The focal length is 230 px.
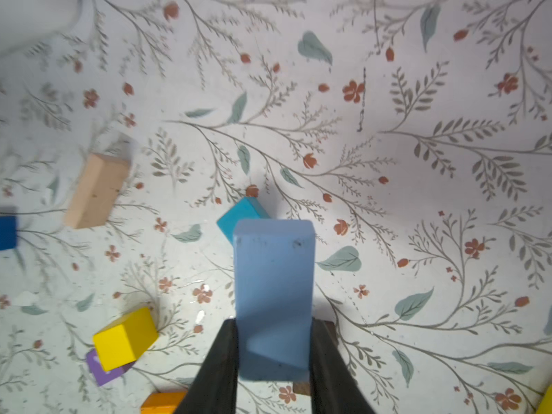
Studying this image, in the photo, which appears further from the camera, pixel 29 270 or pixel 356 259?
pixel 29 270

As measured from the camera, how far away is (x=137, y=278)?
212mm

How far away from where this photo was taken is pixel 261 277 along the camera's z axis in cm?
8.1

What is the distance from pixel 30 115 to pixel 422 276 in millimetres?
379

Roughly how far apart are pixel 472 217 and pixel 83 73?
0.352 meters

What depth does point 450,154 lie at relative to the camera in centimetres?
17.3

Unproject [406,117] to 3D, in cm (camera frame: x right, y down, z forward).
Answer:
(10.1, -6.5, 17.6)

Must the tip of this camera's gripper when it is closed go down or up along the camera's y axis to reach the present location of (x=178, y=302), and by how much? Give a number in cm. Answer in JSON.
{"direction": "down", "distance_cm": 3.1}

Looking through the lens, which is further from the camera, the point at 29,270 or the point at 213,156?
the point at 29,270

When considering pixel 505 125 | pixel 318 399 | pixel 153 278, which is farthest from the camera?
pixel 153 278

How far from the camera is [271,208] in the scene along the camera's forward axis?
0.632 feet

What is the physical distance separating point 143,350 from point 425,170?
26.0 centimetres

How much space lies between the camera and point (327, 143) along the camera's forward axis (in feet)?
0.606

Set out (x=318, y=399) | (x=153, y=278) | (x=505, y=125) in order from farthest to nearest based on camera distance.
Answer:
1. (x=153, y=278)
2. (x=505, y=125)
3. (x=318, y=399)

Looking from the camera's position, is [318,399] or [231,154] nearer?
[318,399]

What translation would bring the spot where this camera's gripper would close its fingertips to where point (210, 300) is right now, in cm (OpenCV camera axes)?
(-5.6, 2.8, 10.7)

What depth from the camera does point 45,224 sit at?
8.79 inches

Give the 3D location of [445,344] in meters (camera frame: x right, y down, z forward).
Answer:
(0.129, 0.098, 0.178)

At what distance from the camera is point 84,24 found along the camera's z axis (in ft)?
0.690

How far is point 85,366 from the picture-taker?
22.2 cm

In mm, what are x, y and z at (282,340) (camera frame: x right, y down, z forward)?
(2, 47, 88)

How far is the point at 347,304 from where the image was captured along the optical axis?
0.613 feet

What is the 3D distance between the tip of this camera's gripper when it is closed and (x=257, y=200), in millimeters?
110

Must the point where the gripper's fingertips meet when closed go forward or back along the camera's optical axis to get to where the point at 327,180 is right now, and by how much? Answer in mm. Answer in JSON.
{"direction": "forward", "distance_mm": 90}

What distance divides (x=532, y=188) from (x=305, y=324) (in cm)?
19.9

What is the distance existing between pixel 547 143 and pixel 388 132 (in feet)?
0.354
